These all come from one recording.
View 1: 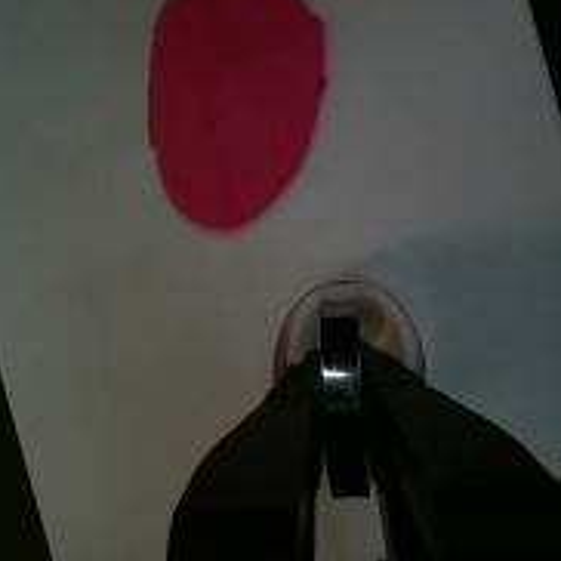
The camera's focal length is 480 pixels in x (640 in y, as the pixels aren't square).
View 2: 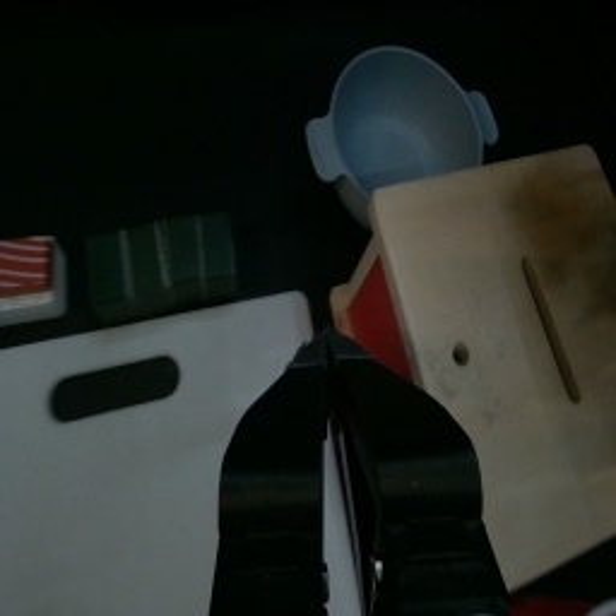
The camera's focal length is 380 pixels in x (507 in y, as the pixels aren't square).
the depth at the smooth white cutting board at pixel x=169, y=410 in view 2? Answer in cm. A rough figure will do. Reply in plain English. That's 24 cm.
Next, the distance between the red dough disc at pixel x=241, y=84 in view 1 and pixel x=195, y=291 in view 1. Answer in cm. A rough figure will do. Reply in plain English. About 7 cm, straight-line.
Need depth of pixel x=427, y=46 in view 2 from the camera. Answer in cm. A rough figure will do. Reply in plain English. 37 cm.
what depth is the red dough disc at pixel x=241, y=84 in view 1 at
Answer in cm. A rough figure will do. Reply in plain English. I'd say 22 cm.
